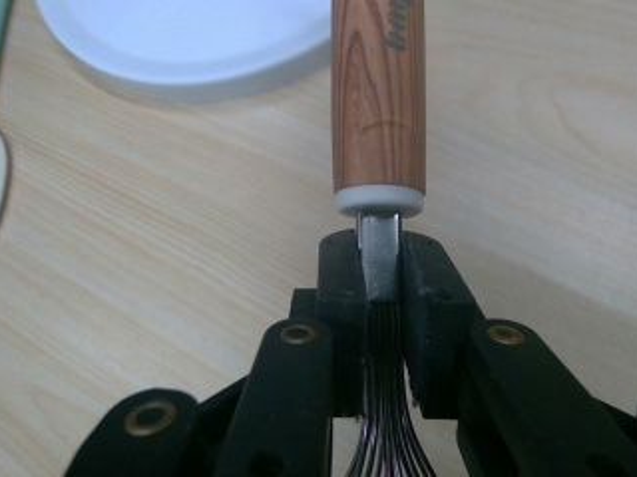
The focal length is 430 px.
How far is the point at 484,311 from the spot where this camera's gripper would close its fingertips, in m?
0.057

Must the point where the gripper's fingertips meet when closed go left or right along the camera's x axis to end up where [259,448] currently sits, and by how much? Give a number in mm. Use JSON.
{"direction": "left", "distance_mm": 21}

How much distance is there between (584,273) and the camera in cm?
14.1

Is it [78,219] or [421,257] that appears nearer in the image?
[421,257]

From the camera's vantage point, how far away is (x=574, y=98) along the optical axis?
0.519 ft

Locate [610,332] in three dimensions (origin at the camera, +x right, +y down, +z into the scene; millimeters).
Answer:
(94, 31, 135)

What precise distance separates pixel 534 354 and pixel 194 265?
135 millimetres

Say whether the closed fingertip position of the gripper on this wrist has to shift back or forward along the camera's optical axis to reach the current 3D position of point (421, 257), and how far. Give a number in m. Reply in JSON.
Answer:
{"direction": "back", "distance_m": 0.025}

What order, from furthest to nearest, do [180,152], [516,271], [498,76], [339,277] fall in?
[180,152] → [498,76] → [516,271] → [339,277]

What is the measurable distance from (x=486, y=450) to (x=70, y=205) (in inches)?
7.51

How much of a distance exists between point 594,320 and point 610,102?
0.269 ft

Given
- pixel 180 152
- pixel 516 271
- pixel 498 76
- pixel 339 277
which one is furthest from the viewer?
pixel 180 152

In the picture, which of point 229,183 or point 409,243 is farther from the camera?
point 229,183

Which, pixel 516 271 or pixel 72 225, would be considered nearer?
pixel 516 271

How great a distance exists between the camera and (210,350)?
0.531 ft

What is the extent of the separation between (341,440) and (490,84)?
0.465ft

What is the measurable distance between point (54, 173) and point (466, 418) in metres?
0.201

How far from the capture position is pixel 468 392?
0.235ft

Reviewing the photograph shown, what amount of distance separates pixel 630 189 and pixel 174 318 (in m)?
0.172

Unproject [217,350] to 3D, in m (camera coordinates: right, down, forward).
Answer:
(-0.037, 0.042, 0.161)

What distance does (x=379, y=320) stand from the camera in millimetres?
88

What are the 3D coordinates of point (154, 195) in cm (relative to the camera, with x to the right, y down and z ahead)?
(-6.9, -1.8, 18.5)

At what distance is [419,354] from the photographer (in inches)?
3.02

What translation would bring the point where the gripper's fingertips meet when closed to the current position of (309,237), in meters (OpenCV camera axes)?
(-0.017, -0.007, 0.054)

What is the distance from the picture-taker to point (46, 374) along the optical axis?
173 mm

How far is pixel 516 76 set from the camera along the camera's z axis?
0.166m

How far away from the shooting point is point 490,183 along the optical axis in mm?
156
